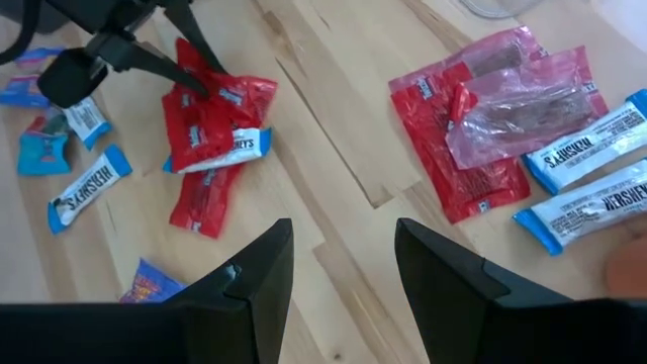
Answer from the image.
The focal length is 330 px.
<question>If the image is given a quarter turn clockwise, would the red candy packet at (475, 190) end up above or below the blue packet at (43, 138)?
a) below
b) above</question>
<answer>a</answer>
<question>Suppose the blue packet at (43, 138) gets towed away from the red candy packet at (475, 190). Which side of the blue packet at (43, 138) is at the back, right or left?
a) right
b) left</question>
<answer>a</answer>
